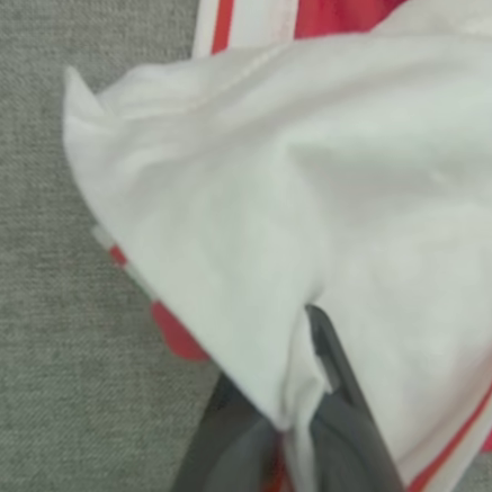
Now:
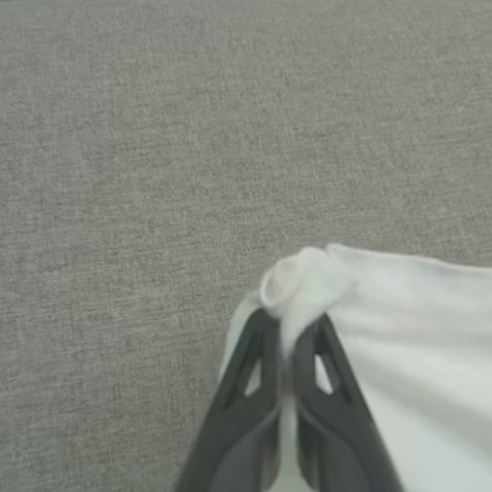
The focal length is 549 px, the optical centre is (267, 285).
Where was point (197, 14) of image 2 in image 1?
out of view
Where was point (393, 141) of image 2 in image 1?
out of view
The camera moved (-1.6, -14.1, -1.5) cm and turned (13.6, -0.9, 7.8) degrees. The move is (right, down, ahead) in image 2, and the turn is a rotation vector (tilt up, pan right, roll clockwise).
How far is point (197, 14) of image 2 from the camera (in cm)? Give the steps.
Match in image 1: out of view, so can't triangulate
Estimated depth ≈ 24.7 cm
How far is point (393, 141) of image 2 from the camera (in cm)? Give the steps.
Match in image 1: out of view, so can't triangulate
Estimated depth ≈ 22.3 cm
